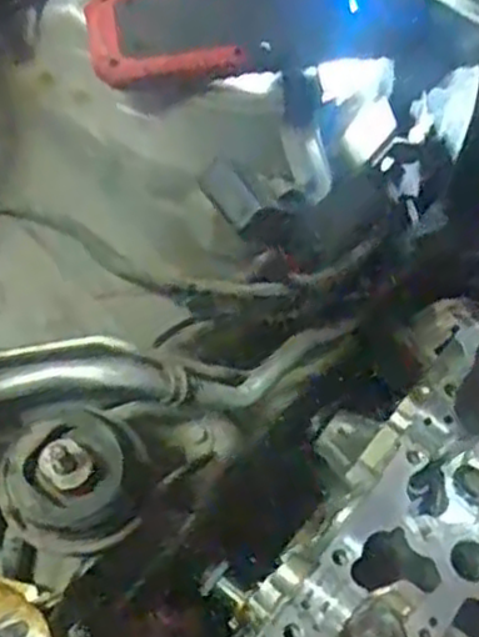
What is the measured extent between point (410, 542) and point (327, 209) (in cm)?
23.6

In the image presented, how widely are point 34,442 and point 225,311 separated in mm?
174

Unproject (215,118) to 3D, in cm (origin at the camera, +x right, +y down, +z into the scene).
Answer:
(-1.3, -11.3, 49.9)

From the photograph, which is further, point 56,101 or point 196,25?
point 56,101

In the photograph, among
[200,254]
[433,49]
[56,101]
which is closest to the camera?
[56,101]

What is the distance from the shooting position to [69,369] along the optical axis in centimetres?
58.6

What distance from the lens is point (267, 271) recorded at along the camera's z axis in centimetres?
61.8

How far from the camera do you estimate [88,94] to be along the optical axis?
50.7 cm

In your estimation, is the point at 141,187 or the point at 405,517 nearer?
the point at 405,517

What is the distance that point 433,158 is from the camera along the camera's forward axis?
623 mm

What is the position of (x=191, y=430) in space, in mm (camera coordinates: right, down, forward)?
(-37, 88, 662)

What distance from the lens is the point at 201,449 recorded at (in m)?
0.667

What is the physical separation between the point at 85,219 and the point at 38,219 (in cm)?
3.3

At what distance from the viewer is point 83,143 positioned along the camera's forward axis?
1.762 ft

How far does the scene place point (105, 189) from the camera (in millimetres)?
565

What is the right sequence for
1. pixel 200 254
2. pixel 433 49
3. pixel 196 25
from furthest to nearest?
pixel 433 49
pixel 200 254
pixel 196 25

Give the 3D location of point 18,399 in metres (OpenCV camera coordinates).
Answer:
(-0.155, 0.057, 0.595)

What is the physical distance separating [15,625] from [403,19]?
0.470 metres

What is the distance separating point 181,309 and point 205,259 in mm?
48

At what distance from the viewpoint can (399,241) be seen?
65.0cm

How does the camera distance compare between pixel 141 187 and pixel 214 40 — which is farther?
pixel 141 187

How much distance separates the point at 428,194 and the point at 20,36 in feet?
1.002

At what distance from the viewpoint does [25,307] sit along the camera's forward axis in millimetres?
611
